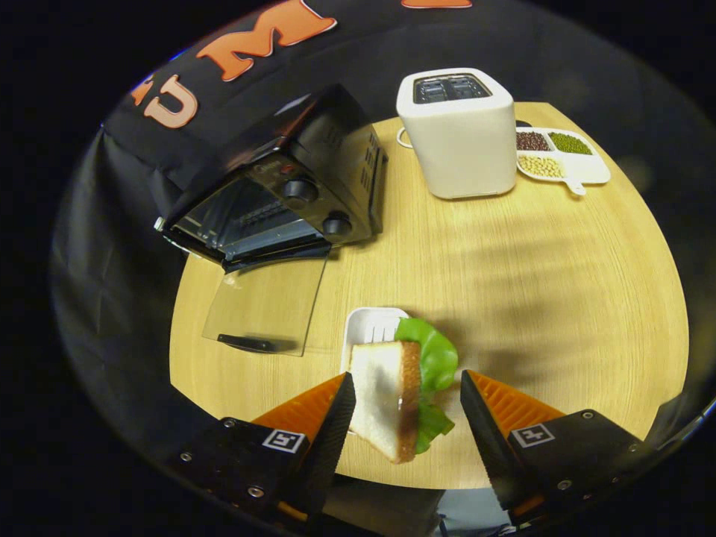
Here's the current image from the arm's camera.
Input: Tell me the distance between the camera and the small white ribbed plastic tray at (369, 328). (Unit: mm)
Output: about 262 mm
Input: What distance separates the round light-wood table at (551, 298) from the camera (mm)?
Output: about 191 mm
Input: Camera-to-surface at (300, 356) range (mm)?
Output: about 300 mm
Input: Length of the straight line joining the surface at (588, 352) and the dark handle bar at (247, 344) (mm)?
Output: about 444 mm
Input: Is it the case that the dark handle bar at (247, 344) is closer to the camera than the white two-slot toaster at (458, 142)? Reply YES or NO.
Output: NO
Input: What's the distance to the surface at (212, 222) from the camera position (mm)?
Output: about 394 mm
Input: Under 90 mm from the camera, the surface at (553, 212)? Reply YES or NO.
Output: NO
